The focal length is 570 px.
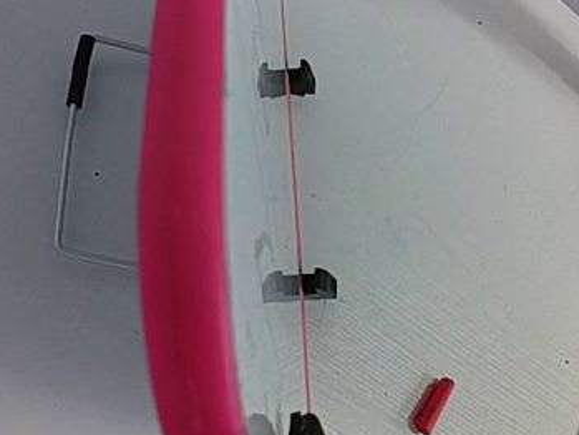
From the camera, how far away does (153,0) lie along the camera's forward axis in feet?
1.32

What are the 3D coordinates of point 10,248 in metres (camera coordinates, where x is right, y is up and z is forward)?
(-0.159, -0.021, 0.297)

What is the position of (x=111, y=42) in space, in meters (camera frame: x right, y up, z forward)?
(-0.126, 0.122, 0.371)

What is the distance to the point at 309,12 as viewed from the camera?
46.2 centimetres

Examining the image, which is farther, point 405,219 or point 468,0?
point 468,0

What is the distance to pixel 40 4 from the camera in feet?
1.19

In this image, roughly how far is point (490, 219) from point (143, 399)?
11.99 inches

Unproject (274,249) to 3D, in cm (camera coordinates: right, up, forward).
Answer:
(-0.9, -2.1, 35.9)

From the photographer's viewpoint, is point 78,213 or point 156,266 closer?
point 156,266

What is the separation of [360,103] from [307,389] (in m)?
0.23

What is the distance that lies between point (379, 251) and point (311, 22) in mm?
204

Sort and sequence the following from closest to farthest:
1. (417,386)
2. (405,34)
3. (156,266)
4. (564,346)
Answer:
(156,266) → (417,386) → (564,346) → (405,34)

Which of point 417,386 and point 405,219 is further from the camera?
point 405,219

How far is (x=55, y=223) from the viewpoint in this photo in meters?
0.31

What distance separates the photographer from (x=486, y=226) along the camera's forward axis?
0.44 metres

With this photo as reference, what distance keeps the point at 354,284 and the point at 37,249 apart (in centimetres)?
20.3

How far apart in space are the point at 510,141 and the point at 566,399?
0.24 metres

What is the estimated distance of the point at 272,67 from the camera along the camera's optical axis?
0.42 m

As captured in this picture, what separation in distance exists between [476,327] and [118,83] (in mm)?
310

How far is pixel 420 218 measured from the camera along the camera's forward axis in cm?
41.9

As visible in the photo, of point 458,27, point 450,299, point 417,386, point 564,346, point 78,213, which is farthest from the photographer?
point 458,27

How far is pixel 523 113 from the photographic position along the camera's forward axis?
0.53 metres

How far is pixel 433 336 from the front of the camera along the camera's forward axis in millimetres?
384
